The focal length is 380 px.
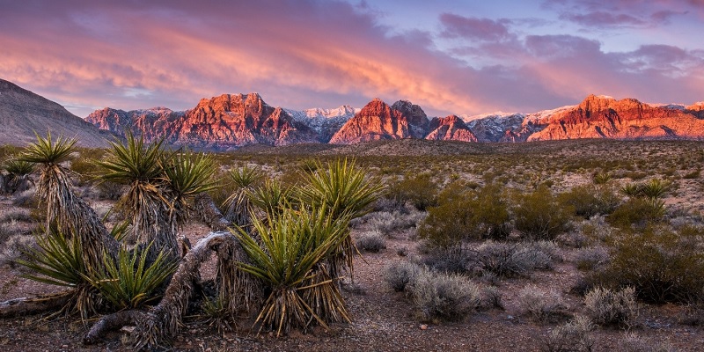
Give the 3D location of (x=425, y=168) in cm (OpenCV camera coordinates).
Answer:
(748, -76, 3881)

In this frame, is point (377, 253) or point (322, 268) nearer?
point (322, 268)

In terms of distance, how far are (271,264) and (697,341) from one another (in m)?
6.41

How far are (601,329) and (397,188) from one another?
1222cm

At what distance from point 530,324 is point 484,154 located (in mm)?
65265

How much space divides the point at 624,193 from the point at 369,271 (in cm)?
1738

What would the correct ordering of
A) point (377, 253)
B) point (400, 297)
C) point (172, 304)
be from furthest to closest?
point (377, 253), point (400, 297), point (172, 304)

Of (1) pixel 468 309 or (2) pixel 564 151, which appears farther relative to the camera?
(2) pixel 564 151

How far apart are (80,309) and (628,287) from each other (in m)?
8.56

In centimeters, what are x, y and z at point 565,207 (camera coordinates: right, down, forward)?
(723, 106, 1291)

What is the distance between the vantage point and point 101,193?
61.0 feet

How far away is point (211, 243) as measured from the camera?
206 inches

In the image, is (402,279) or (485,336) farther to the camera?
(402,279)

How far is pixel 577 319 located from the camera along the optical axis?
5.81 m

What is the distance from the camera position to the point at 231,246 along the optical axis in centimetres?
529

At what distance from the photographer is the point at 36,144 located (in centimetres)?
570

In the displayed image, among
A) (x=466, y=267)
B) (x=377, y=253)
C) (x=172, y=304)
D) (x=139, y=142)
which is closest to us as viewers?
(x=172, y=304)

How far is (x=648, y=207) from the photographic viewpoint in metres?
13.7

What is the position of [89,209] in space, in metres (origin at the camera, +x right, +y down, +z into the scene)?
(-3.96, 0.50, 5.74)

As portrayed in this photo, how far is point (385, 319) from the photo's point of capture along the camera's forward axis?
6551 millimetres

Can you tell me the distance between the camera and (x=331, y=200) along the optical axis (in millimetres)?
6453

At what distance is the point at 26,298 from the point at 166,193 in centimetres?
232

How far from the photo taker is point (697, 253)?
7.72 metres
